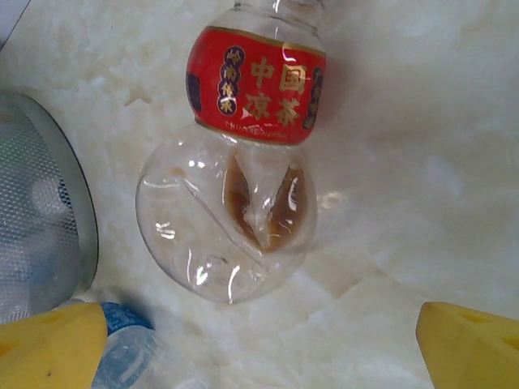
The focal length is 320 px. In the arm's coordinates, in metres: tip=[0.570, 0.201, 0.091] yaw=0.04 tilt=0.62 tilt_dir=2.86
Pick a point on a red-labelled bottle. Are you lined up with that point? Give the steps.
Red-labelled bottle: at (243, 162)
Where the gripper would land if lowered straight down: (348, 237)
Gap right in the image: about -0.059 m
Gap up in the image: about 0.031 m
Image right, in the arm's axes = (cos(yaw), sin(yaw)) = (cos(0.04), sin(0.04)) = (0.999, 0.040)
Image up, in the arm's axes = (-sin(yaw), cos(yaw)) = (-0.040, 0.999)
Move = gap right * image right + gap up * image up = -0.059 * (0.999, 0.040) + 0.031 * (-0.040, 0.999) = (-0.060, 0.029) m
New position = tip + move = (0.570, 0.201) + (-0.060, 0.029) = (0.510, 0.230) m
Distance to move = sqrt((-0.060)^2 + 0.029^2) = 0.067 m
Lined up (within 0.02 m)? 0.067 >= 0.02, so no
